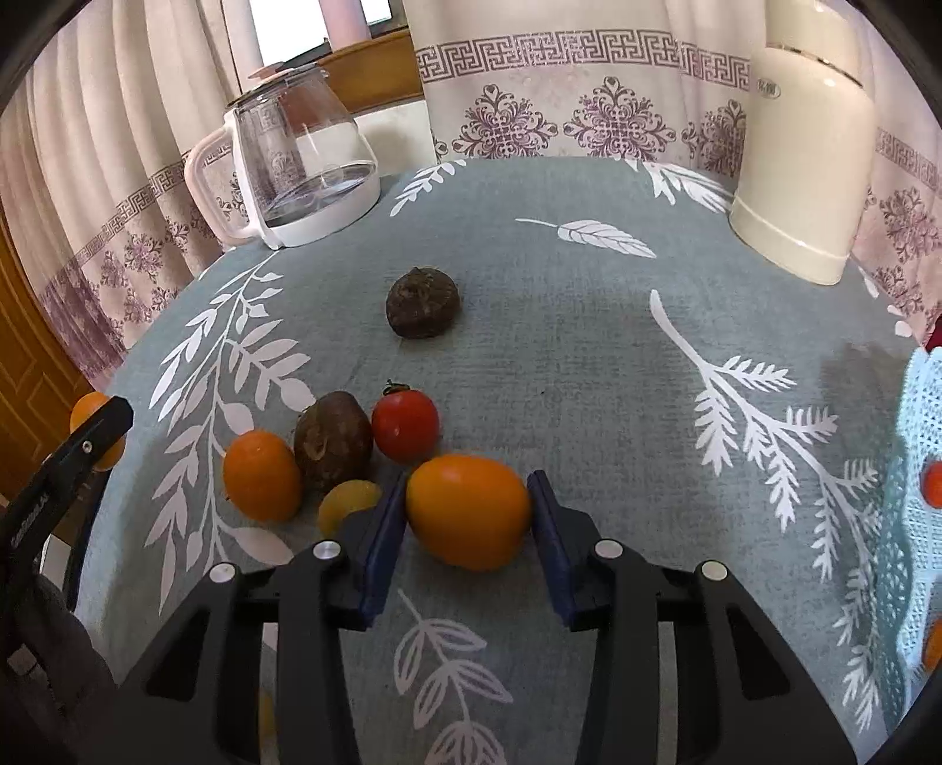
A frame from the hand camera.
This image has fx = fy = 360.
Sweeping a sheet leftward across the whole view, which ends up covered first: the small orange @ <259, 468> or the red tomato @ <404, 415>?
1. the red tomato
2. the small orange
1
Would someone who claims the small orange @ <259, 468> lies right of the image centre be mistaken?
1. yes
2. no
1
